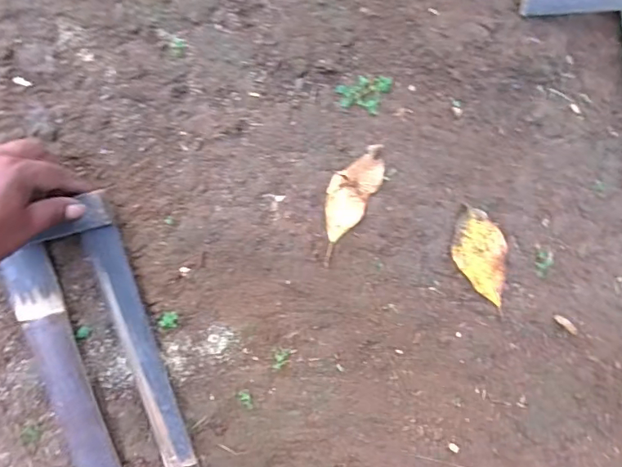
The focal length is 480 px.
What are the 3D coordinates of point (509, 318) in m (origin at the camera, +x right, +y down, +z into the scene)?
(0.206, 0.088, 0.484)

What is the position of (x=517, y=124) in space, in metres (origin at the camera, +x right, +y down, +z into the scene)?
(0.203, -0.107, 0.459)

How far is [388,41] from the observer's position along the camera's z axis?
1.466ft

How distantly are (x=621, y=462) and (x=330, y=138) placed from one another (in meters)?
0.482

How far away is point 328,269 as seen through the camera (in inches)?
18.50

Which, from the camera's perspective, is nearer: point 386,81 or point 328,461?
point 386,81

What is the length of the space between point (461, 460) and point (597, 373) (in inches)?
6.80

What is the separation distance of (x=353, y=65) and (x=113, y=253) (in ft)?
0.937

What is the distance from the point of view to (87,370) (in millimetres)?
473

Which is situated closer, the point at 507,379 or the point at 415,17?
the point at 415,17

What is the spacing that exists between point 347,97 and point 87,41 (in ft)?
0.785

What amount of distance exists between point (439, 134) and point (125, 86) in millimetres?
297

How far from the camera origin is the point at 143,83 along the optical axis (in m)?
0.443

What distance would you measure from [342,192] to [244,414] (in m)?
0.249

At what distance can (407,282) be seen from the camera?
0.472 m

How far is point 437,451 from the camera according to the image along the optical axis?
49.7 cm

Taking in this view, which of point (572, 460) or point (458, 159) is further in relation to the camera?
point (572, 460)

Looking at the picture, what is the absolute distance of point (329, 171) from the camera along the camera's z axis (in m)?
0.460

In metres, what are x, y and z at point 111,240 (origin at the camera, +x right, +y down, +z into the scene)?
(-0.184, 0.006, 0.450)

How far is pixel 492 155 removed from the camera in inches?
18.20

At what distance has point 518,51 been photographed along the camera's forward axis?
43.8 centimetres
